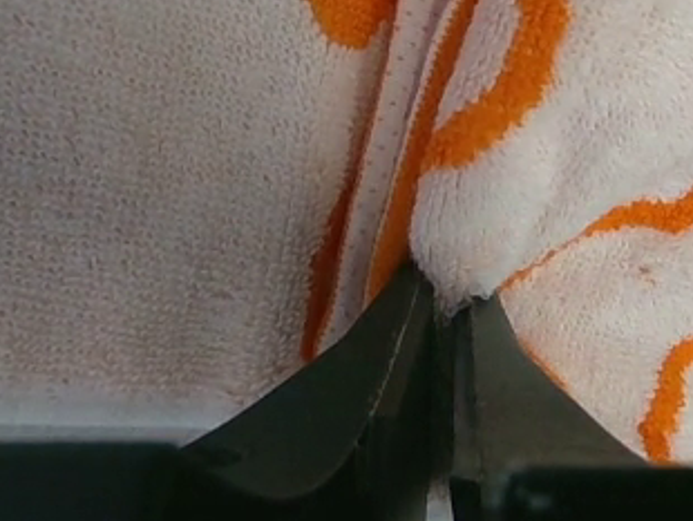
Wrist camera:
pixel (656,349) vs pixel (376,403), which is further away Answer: pixel (656,349)
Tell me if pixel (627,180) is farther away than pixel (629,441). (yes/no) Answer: no
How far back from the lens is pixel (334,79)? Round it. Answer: 14cm
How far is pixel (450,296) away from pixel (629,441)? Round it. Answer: 5cm
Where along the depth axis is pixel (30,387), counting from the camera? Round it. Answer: 14cm
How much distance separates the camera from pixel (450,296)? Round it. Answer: 13cm
